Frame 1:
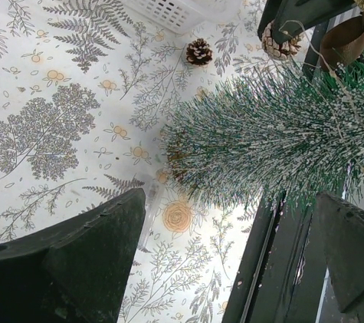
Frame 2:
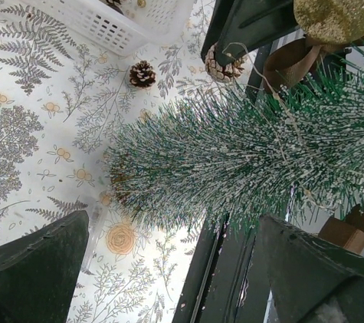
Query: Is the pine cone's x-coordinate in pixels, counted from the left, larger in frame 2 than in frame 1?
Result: No
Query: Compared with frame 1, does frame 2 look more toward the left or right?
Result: Right
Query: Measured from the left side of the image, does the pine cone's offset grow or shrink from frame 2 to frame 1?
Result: Grow
